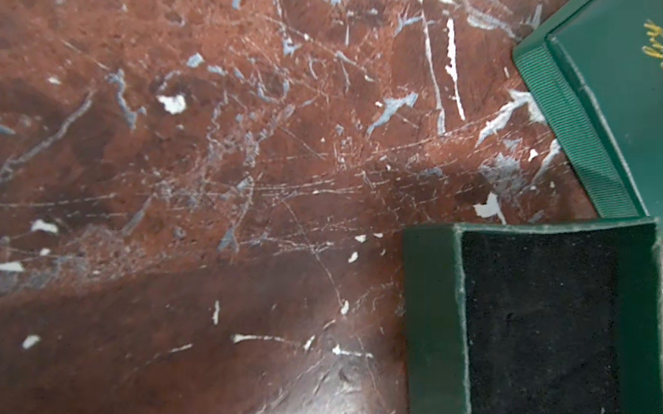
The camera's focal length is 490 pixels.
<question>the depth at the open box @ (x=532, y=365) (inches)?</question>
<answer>6.2 inches</answer>
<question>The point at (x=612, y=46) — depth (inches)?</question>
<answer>6.5 inches</answer>
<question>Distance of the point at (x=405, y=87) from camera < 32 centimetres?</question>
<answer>yes</answer>
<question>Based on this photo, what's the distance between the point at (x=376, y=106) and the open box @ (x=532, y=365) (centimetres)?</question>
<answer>9.5 centimetres</answer>
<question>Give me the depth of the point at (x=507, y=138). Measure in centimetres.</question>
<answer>17.7 centimetres</answer>
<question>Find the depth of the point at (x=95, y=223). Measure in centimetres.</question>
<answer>13.2 centimetres</answer>
